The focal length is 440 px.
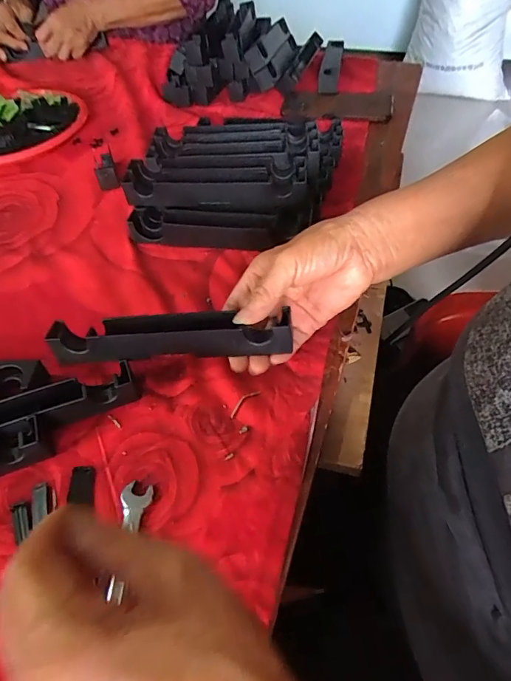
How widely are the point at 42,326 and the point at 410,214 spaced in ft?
1.15

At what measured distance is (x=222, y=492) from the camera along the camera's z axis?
0.31 m

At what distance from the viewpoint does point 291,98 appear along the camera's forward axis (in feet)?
2.19

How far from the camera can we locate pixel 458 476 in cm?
23.9

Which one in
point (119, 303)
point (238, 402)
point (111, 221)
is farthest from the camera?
point (111, 221)

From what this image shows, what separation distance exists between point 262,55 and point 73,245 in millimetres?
413

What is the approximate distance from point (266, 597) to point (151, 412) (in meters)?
0.16

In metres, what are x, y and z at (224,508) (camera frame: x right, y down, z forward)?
(-0.022, 0.118, 0.305)

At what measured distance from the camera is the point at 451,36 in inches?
58.17

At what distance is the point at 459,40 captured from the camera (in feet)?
4.85

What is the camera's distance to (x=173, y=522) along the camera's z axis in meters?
0.30

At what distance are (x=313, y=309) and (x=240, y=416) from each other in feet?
0.35

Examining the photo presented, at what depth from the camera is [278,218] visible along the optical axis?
46.5 cm

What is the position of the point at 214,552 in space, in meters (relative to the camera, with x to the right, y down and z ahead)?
(-0.027, 0.139, 0.285)

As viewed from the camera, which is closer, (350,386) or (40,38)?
(350,386)

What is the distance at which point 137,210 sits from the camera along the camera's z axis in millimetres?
483

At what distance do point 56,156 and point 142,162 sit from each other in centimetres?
18.9

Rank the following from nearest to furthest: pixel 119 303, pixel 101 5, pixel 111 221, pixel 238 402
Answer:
1. pixel 238 402
2. pixel 119 303
3. pixel 111 221
4. pixel 101 5

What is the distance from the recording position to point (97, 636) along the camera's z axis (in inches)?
5.78

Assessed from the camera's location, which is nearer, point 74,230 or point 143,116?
point 74,230

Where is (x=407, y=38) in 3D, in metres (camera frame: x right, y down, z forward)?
(0.580, -1.156, 1.663)

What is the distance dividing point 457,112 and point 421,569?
6.135 feet

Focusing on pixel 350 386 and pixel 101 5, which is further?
pixel 101 5
